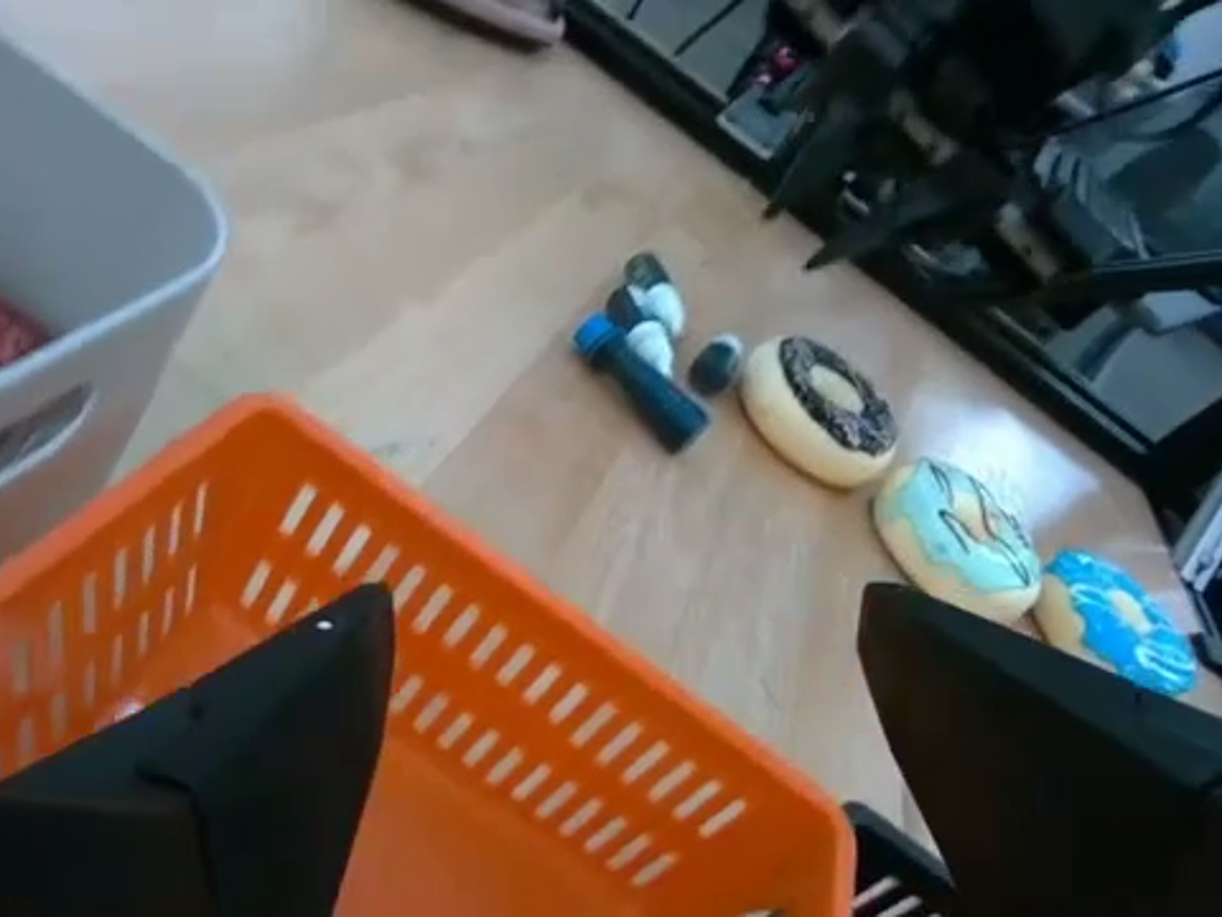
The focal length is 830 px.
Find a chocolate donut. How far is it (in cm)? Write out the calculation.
Location: (815, 408)
Edge pixels: (755, 349), (877, 472)
Apparent size = sqrt((877 - 755)**2 + (472 - 349)**2) = 173 px
Real size ~ 7.8 cm
Distance = focal length * real size / apparent size = 830 * 7.8 / 173 = 37.4 cm
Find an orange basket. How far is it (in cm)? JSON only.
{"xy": [579, 798], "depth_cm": 18.8}
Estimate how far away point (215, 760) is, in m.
0.062
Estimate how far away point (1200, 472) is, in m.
0.612
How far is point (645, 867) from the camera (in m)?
0.191
